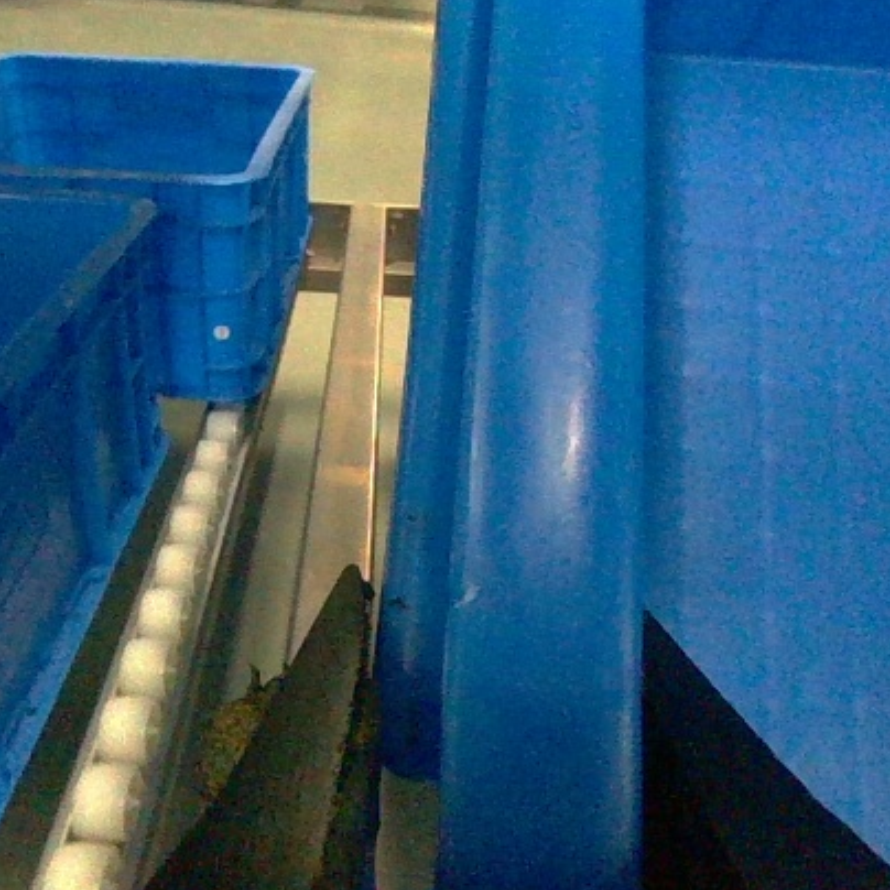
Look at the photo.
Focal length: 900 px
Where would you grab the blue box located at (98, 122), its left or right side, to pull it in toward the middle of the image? right
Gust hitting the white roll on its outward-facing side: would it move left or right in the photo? right
